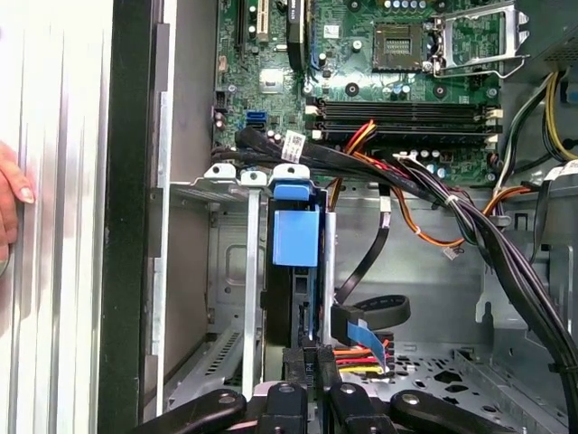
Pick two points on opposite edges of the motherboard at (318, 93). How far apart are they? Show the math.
Physical span ≈ 24.2 cm
Endpoints: (215, 93), (499, 93)
Apparent span = 499 - 215 = 284 px
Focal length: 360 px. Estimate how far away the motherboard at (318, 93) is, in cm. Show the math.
Distance from the camera = focal length * physical span / apparent span = 360 * 24.2 / 284 = 30.7 cm
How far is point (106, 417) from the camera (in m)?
0.157
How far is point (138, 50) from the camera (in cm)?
15.8
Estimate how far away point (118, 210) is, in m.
0.157
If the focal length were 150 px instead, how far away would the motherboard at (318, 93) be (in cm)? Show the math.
Distance from the camera = focal length * physical span / apparent span = 150 * 24.2 / 284 = 12.8 cm
